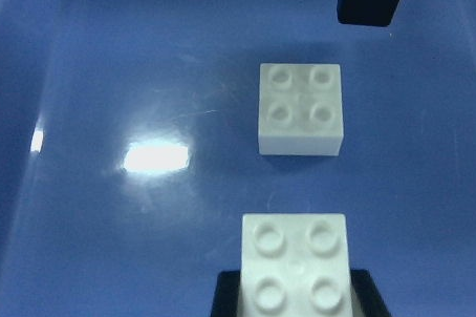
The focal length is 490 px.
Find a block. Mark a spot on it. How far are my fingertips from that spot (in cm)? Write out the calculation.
Where the fingertips would meet: at (292, 301), depth ≈ 16.0 cm
Block: at (300, 94), depth ≈ 18.7 cm
Ahead = object depth - fingertip depth = 18.7 - 16.0 = 2.7 cm
Right of the fingertips ≈ 0.5 cm
Down from the fingertips ≈ -7.0 cm
Distance = √(ahead² + right² + down²) = √(2.7² + 0.5² + (-7.0)²) = 7.5 cm
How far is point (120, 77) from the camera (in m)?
0.22
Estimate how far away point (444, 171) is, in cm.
19.4
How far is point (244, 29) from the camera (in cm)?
22.8
